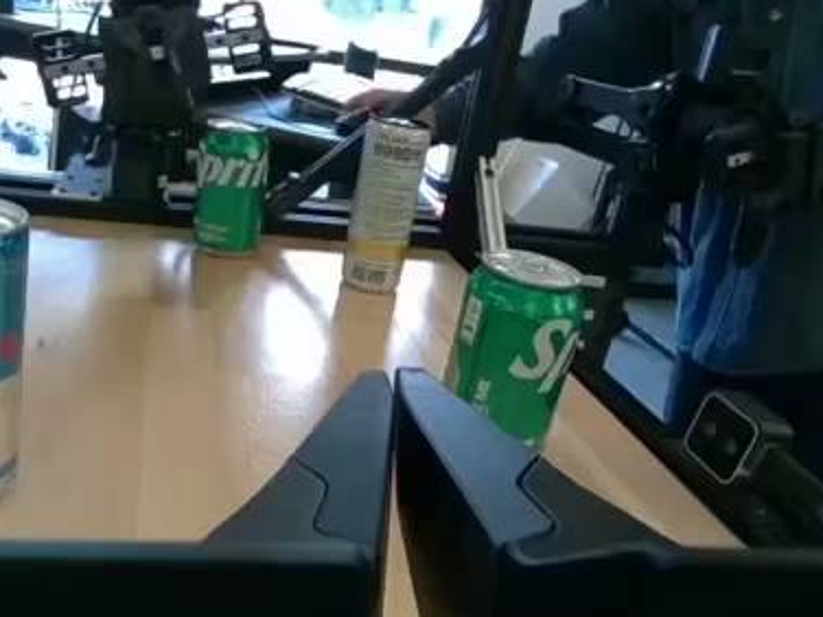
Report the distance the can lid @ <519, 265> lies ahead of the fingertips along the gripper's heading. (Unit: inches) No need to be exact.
10
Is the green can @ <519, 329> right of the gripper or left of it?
right
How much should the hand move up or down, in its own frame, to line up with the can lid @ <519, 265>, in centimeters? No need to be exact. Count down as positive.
+7
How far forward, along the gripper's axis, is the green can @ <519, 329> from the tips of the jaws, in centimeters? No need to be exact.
24
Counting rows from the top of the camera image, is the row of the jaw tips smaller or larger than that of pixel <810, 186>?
larger
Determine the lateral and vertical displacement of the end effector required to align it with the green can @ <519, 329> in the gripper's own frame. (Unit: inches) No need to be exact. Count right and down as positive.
+4, +4
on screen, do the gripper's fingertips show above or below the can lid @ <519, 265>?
below
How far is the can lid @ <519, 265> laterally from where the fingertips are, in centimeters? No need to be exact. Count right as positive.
+10
